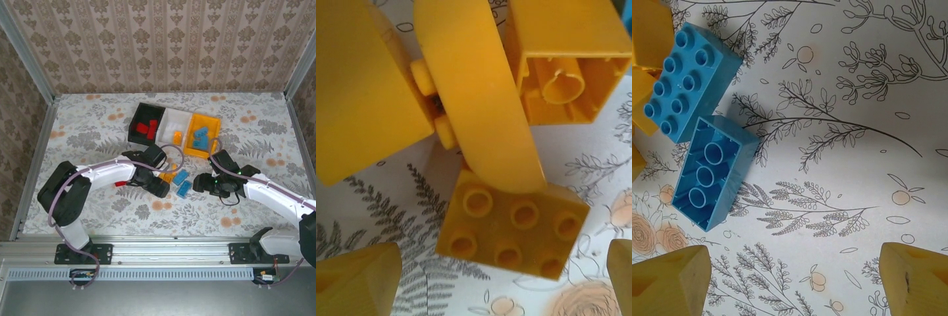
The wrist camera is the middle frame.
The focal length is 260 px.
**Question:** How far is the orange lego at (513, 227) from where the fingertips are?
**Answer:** Approx. 14 millimetres

